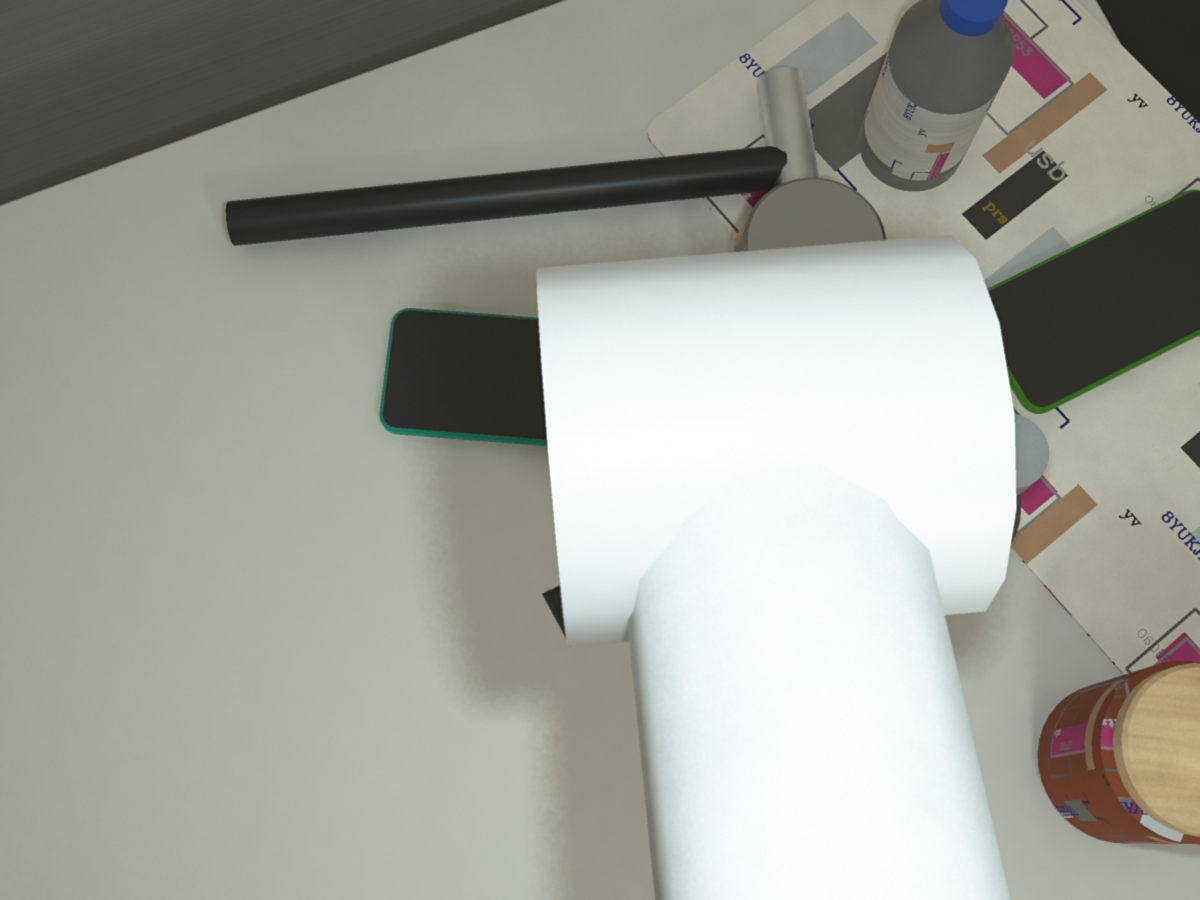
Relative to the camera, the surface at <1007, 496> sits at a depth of 0.33 m.
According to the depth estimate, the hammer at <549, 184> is 0.80 m from the camera.
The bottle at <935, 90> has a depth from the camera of 0.72 m.
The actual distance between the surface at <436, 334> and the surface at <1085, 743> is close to 0.40 m.
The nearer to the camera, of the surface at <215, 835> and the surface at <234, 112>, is the surface at <215, 835>.
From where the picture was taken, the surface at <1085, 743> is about 0.67 m away.
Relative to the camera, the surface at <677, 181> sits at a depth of 0.80 m.
